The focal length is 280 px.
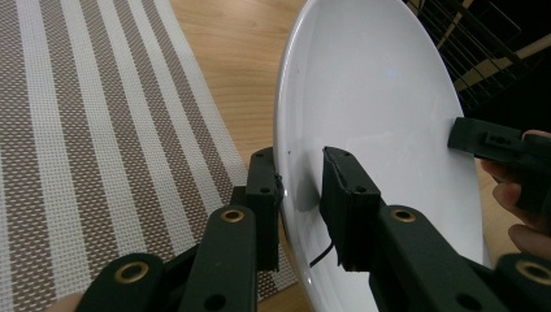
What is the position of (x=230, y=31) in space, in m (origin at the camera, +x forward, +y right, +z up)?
(0.281, -0.044, 0.124)

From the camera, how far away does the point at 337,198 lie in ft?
0.27

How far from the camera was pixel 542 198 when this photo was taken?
197 millimetres

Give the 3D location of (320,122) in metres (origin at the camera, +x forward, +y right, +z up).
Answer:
(0.130, 0.021, 0.015)

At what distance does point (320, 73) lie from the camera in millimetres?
133

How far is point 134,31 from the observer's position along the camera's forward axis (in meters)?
0.21

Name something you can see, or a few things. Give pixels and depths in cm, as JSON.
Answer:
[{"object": "plate", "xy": [376, 98], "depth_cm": 18.0}]

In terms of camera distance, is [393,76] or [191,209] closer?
[191,209]

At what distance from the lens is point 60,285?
10.6 cm

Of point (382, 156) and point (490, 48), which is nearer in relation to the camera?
point (382, 156)

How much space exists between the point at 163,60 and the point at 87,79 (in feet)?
0.18

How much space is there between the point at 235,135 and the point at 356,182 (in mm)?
135

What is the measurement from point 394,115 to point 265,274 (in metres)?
0.13

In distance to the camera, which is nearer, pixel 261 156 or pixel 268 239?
pixel 268 239

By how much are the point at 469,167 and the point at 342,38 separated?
0.474 ft

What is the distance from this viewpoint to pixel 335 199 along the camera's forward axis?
0.275 ft

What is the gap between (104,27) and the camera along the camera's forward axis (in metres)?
0.19

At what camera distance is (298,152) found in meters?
0.10
